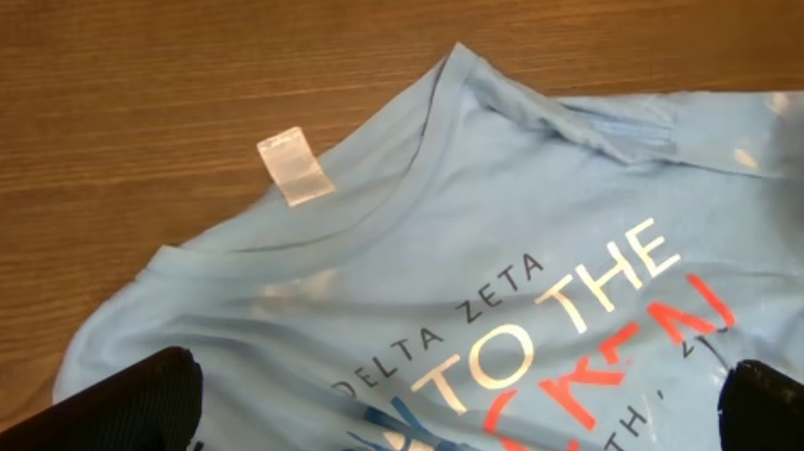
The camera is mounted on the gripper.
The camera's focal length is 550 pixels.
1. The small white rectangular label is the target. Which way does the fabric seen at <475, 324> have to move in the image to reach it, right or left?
left
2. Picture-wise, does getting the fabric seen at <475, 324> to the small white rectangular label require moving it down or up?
up
